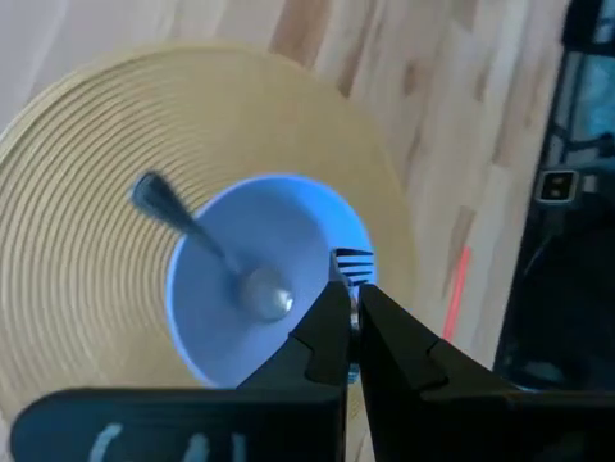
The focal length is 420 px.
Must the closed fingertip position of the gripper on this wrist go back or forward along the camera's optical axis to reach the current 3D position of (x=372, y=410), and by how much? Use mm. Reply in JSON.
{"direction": "back", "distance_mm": 24}

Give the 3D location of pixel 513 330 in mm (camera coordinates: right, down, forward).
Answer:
(276, 133, 544)

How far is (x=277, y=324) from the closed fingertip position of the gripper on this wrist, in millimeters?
235

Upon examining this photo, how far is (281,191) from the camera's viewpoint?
0.970ft

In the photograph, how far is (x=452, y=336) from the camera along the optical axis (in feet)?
1.577

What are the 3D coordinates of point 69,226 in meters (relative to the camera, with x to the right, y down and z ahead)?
(-0.159, -0.003, 0.282)

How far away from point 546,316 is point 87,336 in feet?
2.453

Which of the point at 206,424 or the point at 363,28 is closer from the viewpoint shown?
the point at 206,424

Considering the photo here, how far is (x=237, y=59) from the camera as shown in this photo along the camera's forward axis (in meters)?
0.342

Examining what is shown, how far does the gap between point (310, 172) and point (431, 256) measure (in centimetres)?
17.9

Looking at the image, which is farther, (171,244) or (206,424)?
(171,244)

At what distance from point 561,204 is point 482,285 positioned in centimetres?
15.7

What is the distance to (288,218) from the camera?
0.322m

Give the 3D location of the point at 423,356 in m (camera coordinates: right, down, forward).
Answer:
(0.019, 0.021, 0.067)

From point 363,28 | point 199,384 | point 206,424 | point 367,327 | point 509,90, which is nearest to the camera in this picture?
point 206,424

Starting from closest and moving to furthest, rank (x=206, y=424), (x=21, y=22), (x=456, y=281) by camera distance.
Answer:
1. (x=206, y=424)
2. (x=21, y=22)
3. (x=456, y=281)

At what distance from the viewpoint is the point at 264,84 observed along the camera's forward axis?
354mm

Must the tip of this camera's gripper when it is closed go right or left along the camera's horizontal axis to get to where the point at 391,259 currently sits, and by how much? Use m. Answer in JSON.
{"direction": "right", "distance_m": 0.074}

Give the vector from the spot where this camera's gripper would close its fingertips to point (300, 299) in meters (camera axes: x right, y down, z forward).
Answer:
(-0.019, 0.037, 0.235)

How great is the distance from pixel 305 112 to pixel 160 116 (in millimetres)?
126

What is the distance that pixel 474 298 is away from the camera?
50.1 cm

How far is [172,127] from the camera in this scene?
31.6 cm

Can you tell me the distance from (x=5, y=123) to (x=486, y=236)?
48.7 cm

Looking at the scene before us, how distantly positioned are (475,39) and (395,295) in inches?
12.95

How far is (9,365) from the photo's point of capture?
0.265 m

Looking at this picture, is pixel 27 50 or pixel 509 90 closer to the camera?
pixel 27 50

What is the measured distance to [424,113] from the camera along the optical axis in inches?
17.86
